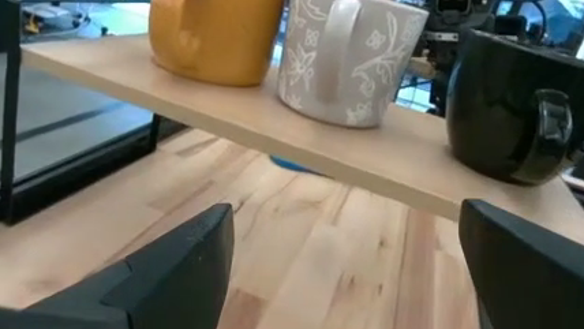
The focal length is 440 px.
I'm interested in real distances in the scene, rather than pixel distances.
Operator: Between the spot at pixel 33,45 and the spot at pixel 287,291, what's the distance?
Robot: Approximately 26.7cm.
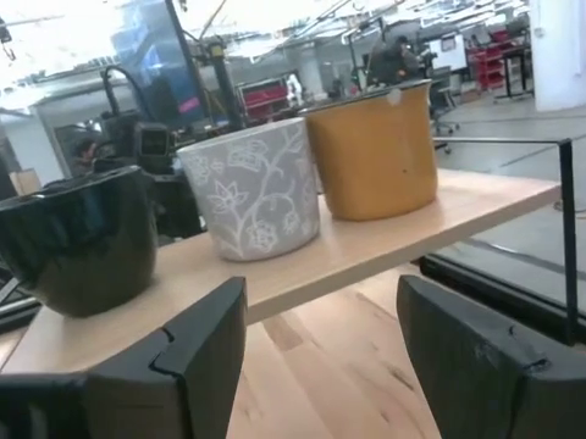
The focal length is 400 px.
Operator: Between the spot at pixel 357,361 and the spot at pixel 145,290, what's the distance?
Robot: Approximately 21.2cm.
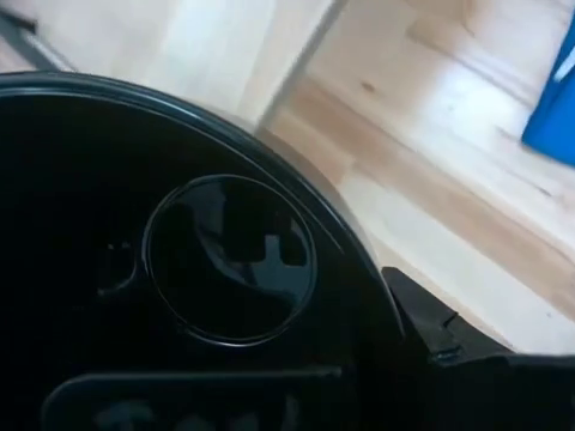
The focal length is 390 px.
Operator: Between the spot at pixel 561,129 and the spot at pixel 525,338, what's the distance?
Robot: Approximately 16.0cm.
